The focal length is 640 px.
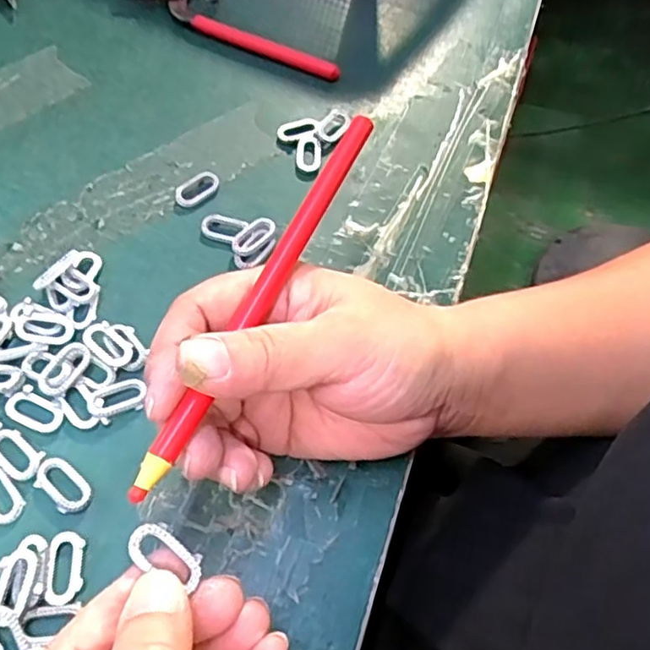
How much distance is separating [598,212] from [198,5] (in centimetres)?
114.1

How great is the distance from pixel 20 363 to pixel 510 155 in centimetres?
121.6

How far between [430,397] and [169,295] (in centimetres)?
13.7

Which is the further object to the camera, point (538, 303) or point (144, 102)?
point (144, 102)

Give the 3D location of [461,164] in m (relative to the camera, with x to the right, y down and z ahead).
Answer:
(0.076, -0.090, 0.357)

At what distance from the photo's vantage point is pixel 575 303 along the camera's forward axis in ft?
0.888

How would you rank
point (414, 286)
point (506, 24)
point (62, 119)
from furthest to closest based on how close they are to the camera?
point (506, 24) → point (62, 119) → point (414, 286)

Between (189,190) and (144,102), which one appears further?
(144,102)

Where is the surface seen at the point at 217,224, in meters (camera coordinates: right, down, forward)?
(-0.054, -0.050, 0.319)

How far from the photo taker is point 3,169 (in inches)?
13.04

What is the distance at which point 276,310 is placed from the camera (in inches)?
8.93

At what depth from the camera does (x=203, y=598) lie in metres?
0.191

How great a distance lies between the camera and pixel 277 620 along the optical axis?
0.236 meters

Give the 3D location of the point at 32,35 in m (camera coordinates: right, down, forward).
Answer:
(-0.178, -0.176, 0.384)

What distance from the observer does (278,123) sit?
359 millimetres

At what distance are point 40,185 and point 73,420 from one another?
135 millimetres

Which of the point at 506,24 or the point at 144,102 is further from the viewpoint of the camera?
the point at 506,24

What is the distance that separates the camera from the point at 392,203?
0.338m

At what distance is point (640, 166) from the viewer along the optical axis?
135.5 centimetres

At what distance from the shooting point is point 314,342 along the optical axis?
204 millimetres

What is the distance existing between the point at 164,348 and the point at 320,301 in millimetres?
56

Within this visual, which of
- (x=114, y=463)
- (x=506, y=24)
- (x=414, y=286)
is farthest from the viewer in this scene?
(x=506, y=24)

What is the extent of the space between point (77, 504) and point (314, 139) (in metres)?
0.218
